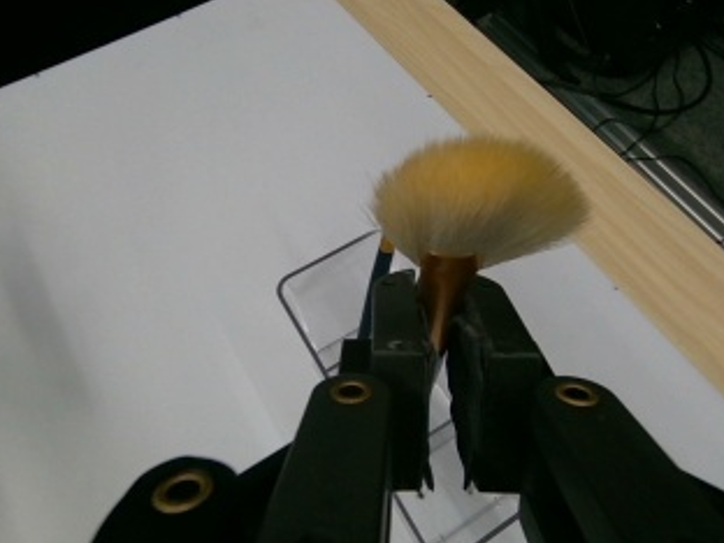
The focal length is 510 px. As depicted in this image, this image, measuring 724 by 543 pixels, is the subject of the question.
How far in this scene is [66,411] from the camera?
0.299 metres

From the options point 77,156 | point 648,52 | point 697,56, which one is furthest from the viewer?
point 697,56

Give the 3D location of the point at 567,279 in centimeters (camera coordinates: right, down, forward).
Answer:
(13.4, 0.5, 32.2)

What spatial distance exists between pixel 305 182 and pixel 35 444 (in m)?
0.229

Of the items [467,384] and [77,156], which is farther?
[77,156]

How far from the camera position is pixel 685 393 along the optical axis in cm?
28.6

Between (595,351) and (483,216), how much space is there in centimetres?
24.4

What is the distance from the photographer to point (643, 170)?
4.121 feet

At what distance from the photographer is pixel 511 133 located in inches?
15.96

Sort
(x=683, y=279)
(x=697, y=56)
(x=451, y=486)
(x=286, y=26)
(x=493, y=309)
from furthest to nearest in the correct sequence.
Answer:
(x=697, y=56), (x=286, y=26), (x=683, y=279), (x=451, y=486), (x=493, y=309)

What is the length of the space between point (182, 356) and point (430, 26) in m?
0.360

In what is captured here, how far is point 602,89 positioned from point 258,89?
4.224 feet

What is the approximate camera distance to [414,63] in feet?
1.449

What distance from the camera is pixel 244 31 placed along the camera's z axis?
17.16 inches

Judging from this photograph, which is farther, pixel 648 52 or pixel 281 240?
pixel 648 52

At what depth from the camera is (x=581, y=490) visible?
56 millimetres

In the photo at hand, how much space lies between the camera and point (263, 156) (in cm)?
37.6

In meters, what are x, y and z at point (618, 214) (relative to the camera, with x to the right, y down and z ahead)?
(0.192, -0.042, 0.368)

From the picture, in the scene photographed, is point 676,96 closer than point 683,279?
No

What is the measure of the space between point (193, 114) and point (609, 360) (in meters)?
0.345

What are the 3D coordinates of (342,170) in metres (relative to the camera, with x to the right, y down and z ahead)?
(-0.014, -0.073, 0.368)

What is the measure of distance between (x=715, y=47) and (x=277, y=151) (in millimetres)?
1631

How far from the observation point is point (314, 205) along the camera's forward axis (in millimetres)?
355
